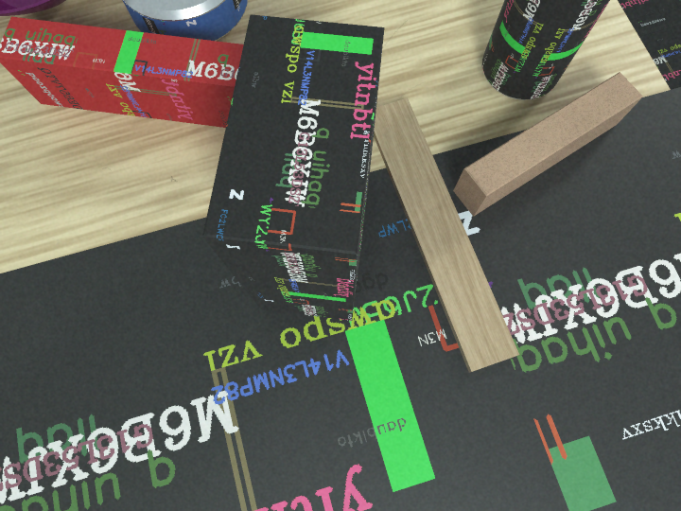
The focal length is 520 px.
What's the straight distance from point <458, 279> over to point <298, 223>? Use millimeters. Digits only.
153

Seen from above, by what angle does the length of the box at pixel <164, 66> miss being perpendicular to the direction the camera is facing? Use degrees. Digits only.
8

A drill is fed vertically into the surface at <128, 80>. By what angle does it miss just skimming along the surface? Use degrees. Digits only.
0

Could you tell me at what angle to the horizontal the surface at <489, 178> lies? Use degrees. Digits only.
0

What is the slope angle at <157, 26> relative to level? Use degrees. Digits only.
90

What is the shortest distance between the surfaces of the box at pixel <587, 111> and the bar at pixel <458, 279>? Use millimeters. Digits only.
5

